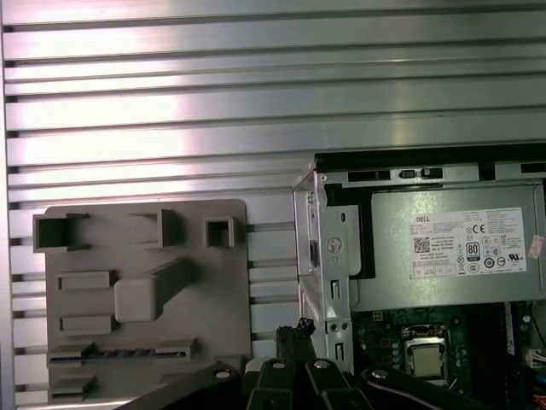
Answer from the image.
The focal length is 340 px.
Identify the pink sticker and give its position relative to the camera as x, y, z in cm, using the axes x right, y down, z forward.

(17.6, 2.2, 22.1)

Compute the position of the white label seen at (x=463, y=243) relative to the camera in cm. Axis convention: x right, y down, z forward.

(12.6, 2.2, 22.0)

